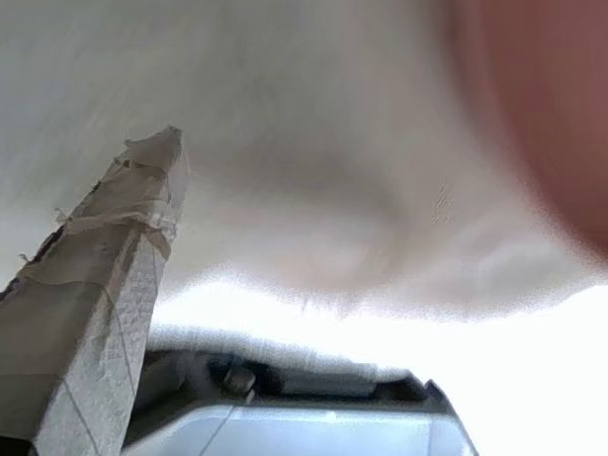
Query: How far from the camera would you say the point at column 28, row 88 is?
1) 144 mm
2) 70 mm
Result: 1)
Query: The point at column 292, row 400 is how far from the camera?
1) 912 mm
2) 503 mm
Result: 2)
Query: does the point at column 402, row 217 exceed 100 mm in distance from the camera
1) No
2) Yes
Result: 2)
Query: Let me check the distance from the point at column 28, row 88 to the point at column 569, row 149.
1) 87 mm
2) 36 mm
3) 135 mm
4) 56 mm
Result: 3)
Query: Which is farther away in this picture, the point at column 272, row 453 or the point at column 317, row 128?
1) the point at column 272, row 453
2) the point at column 317, row 128
Result: 1)
Query: Judging from the image, how far is the point at column 317, row 128 from the point at column 297, row 133 (millimetres)?
Result: 6 mm.
Query: how far between the point at column 402, row 217 and the point at column 272, row 453
1) 359 mm
2) 691 mm
Result: 1)
